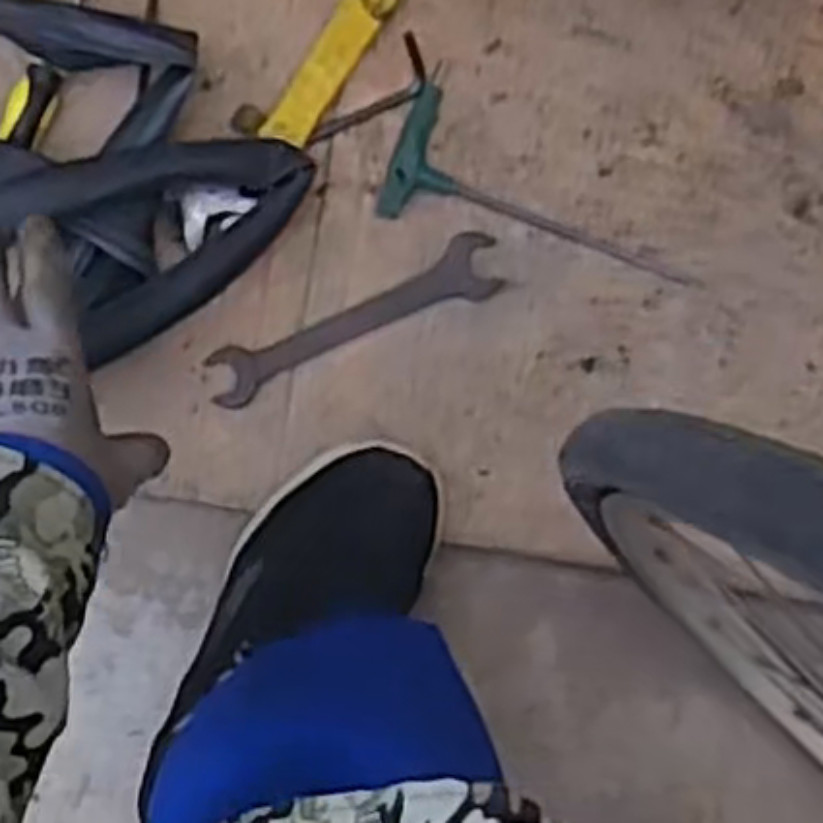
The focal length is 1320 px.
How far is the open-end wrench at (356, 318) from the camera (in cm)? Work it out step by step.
Opposite edges: (207, 365), (494, 237)
Real span across the line of sight ≈ 18.1 cm
Span in the image = sqrt((494 - 207)^2 + (365 - 237)^2) = 314 px
Depth = focal length * real span / span in the image = 1320 * 18.1 / 314 = 76.1 cm
